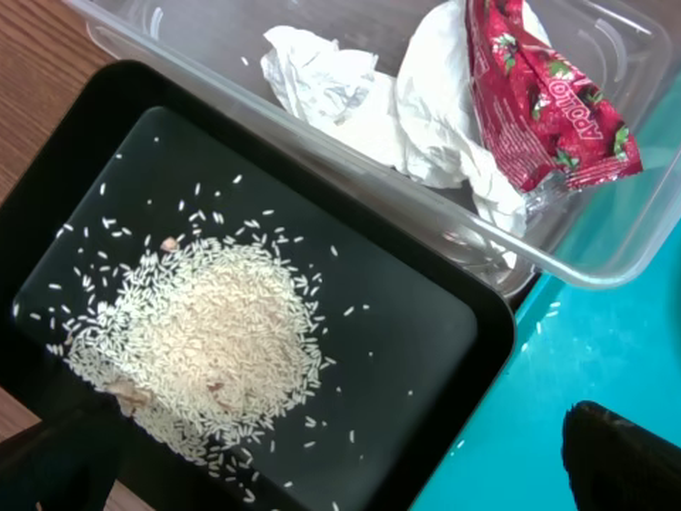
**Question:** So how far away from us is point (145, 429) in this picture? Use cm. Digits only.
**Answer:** 27.4

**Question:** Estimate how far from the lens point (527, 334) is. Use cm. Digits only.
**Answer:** 25.8

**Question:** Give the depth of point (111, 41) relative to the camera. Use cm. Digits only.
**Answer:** 29.5

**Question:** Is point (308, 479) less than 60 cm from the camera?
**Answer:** Yes.

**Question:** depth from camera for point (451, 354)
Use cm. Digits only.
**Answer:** 26.3

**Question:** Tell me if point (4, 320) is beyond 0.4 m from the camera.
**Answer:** No.

